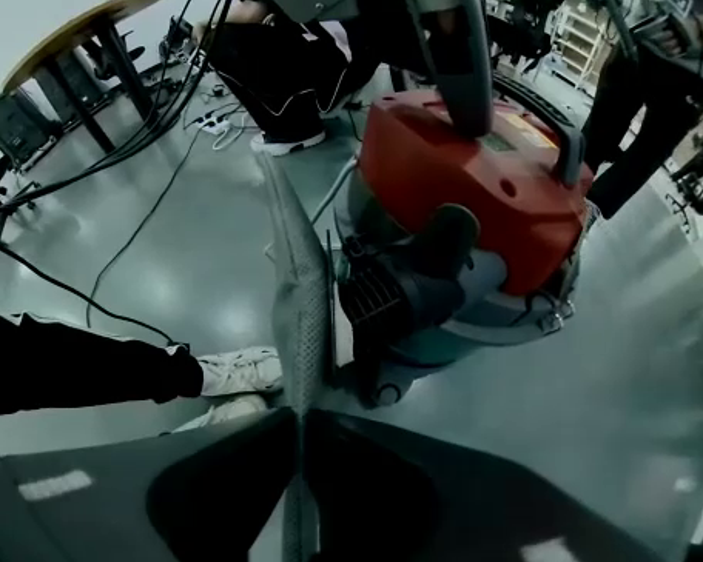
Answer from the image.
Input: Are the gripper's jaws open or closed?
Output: The gripper's jaws are closed together at their tips.
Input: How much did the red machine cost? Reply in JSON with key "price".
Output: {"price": "can't tell from the photo"}
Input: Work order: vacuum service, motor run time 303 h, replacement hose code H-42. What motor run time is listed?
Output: 303 h
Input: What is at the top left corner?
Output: It is a table with a wooden-looking top and dark legs.
Input: What is the distance between point (97, 265) and the red vacuum cleaner seen at (478, 188), measured point to point, in meters? Roughly is fine.
Output: 1.04 m
